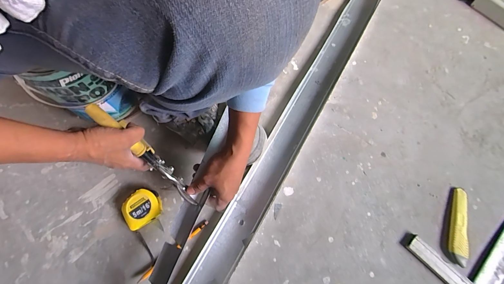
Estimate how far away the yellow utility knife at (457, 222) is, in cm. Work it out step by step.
Edge pixels: (458, 187), (458, 264)
Actual span across the line of sight ≈ 15.9 cm
Span in pixels = 264 − 187 = 77 px
Focal length ≈ 240 px
Distance = focal length × actual span ÷ span in pixels = 240 × 15.9 ÷ 77 = 49.6 cm
